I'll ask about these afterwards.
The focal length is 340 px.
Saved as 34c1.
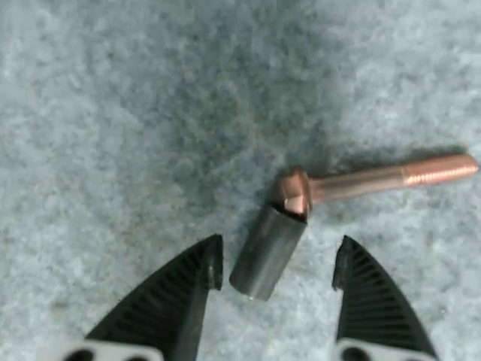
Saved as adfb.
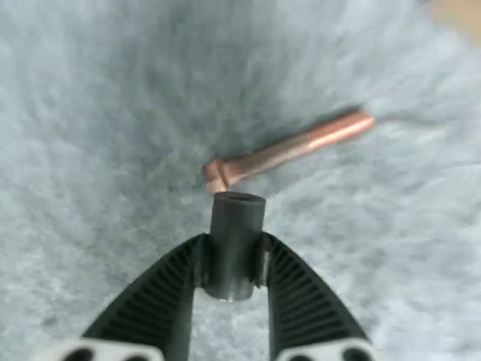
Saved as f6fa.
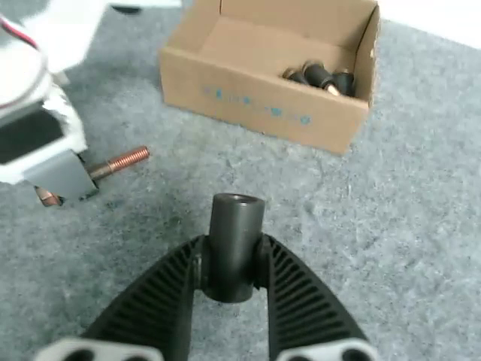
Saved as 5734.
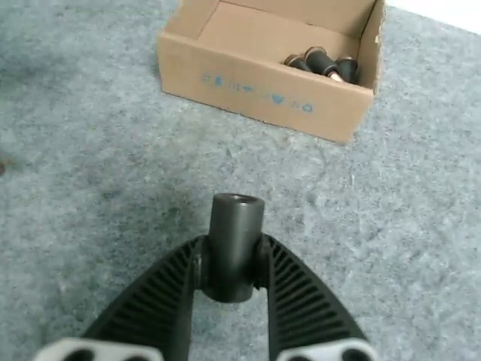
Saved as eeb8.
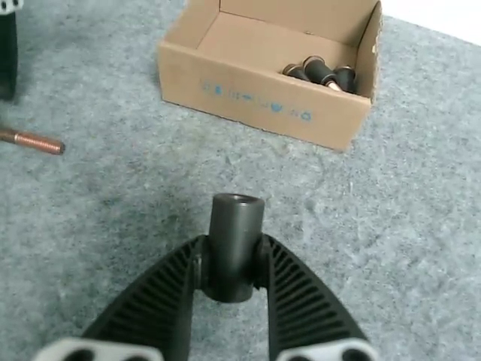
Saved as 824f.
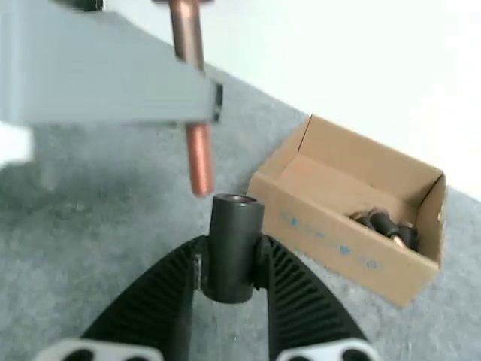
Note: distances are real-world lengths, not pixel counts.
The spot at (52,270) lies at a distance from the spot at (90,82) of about 21cm.
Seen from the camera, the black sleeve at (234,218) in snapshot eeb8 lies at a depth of 12cm.
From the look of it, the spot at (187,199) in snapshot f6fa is 23cm from the camera.
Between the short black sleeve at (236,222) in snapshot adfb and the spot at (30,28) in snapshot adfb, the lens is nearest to the short black sleeve at (236,222) in snapshot adfb.
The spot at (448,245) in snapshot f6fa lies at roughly 23cm from the camera.
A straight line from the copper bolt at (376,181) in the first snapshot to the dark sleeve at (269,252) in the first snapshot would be 5cm long.
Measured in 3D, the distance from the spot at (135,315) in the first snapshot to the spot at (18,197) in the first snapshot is 8cm.
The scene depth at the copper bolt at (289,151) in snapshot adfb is 14cm.
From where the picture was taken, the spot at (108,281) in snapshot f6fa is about 19cm away.
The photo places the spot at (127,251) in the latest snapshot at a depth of 25cm.
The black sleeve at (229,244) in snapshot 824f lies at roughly 11cm from the camera.
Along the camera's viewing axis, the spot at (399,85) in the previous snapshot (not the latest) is 32cm out.
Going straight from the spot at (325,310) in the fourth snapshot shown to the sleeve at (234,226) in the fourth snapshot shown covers 4cm.
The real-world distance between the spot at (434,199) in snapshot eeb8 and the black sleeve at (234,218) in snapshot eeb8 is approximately 18cm.
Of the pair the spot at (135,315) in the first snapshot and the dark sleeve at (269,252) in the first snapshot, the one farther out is the dark sleeve at (269,252) in the first snapshot.
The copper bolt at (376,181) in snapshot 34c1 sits 12cm from the camera.
